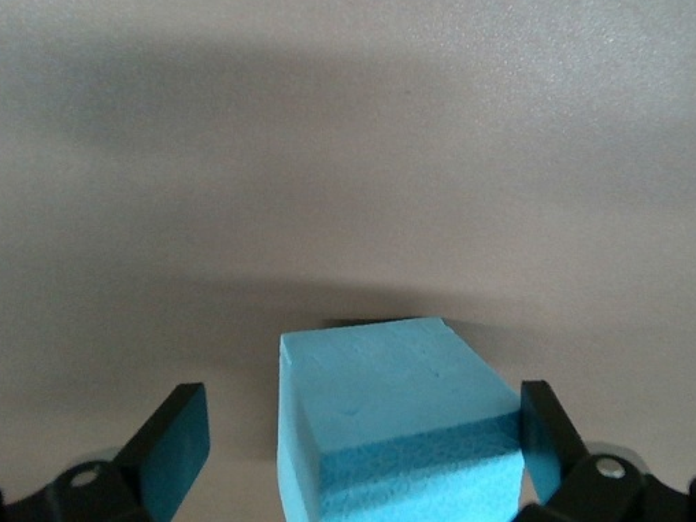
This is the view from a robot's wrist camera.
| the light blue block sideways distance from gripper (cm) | 1.0 right |
